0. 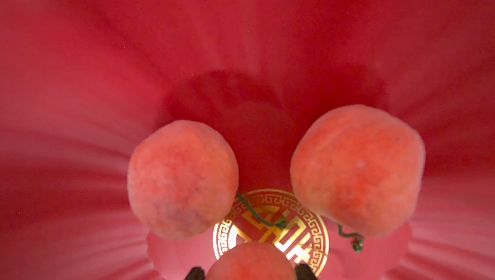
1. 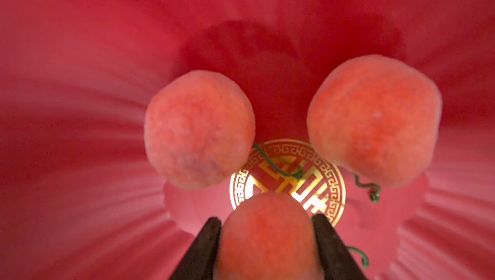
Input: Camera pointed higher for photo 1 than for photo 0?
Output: No
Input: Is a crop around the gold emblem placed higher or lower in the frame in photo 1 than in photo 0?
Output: Higher
